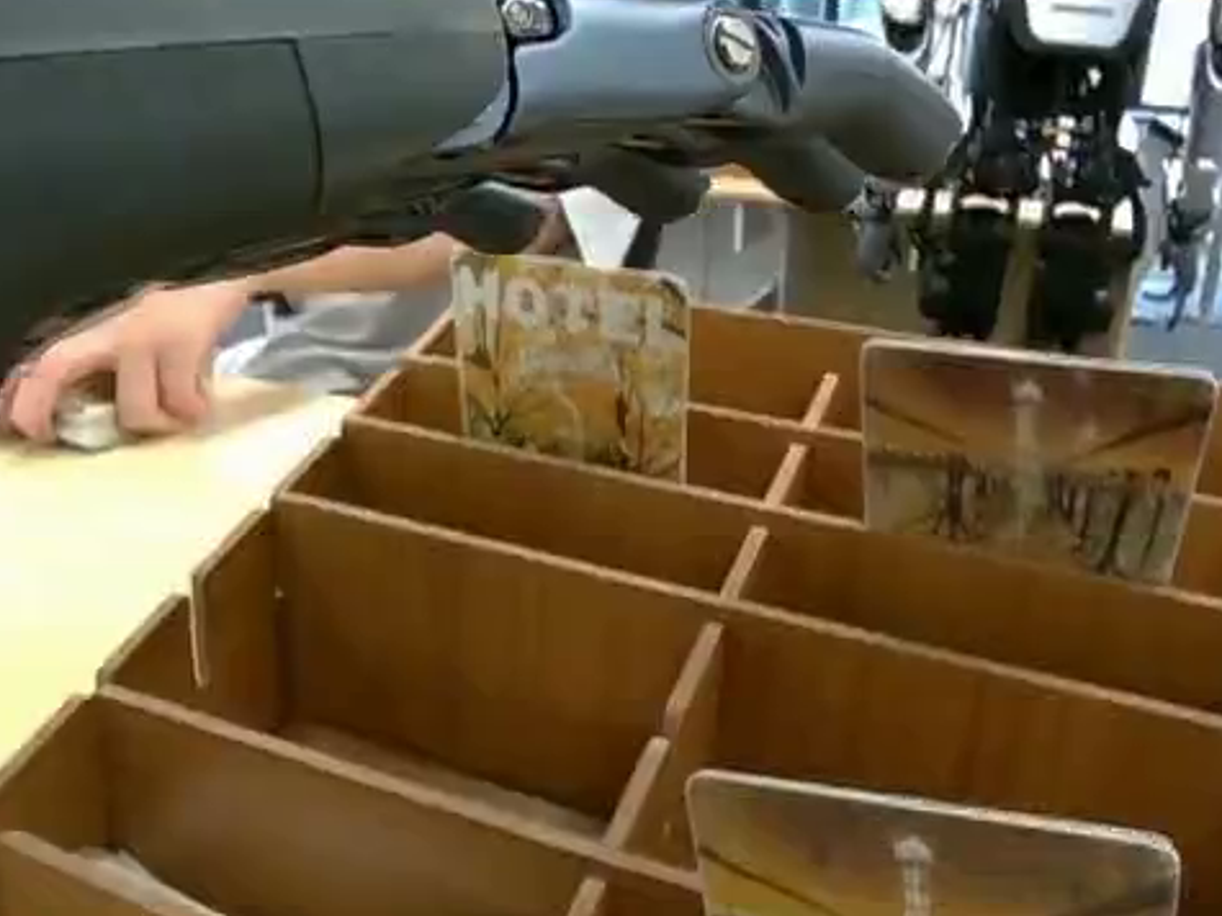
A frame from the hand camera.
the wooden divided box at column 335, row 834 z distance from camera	173 mm
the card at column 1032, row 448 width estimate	52 mm
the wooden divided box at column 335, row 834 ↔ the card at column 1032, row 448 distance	126 mm
